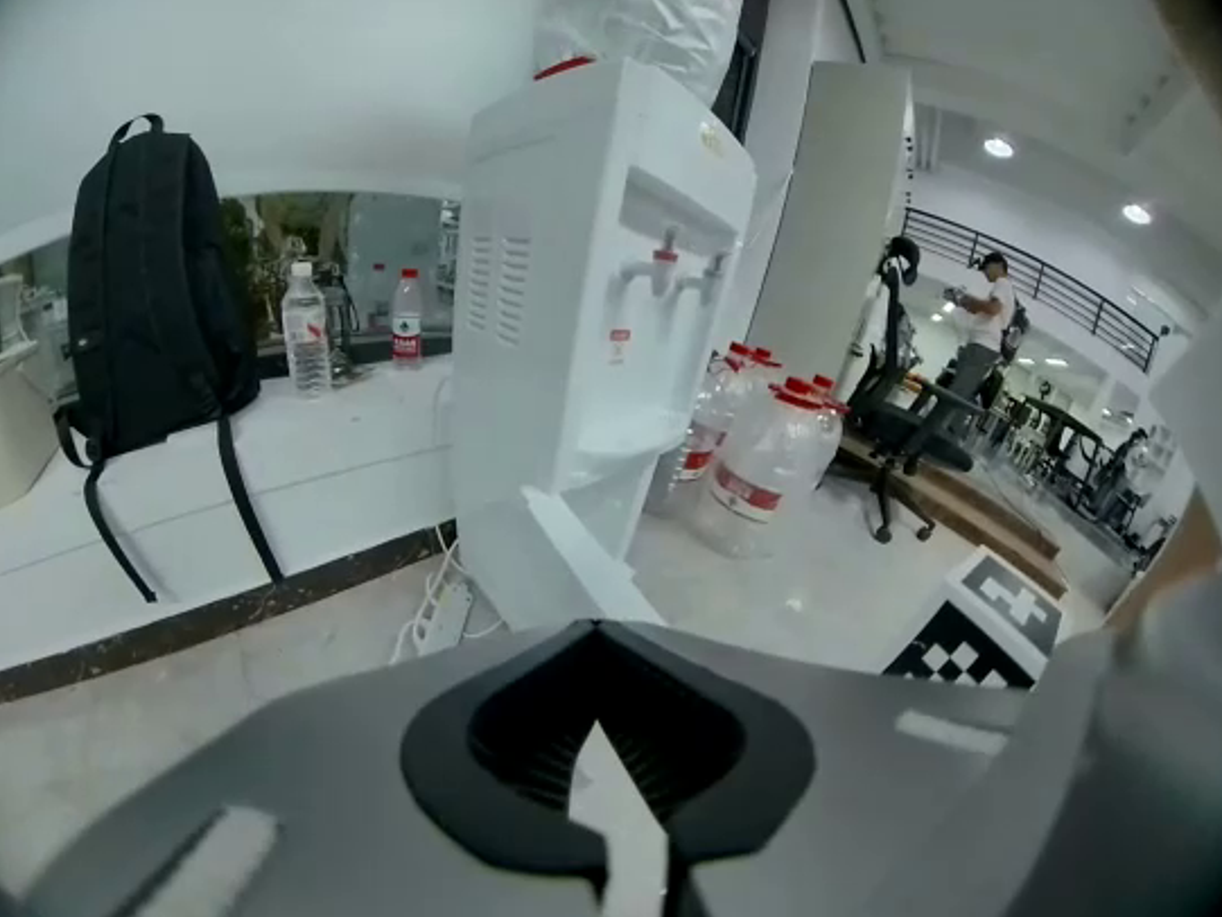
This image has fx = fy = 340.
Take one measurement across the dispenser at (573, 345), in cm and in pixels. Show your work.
Actual size ≈ 37.6 cm
Endpoints: (454, 332), (706, 360)
Apparent size = √((706 − 454)² + (360 − 332)²) = 254 px
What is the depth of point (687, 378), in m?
0.523
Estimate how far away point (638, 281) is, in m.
0.364
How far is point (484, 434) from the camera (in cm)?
46.7
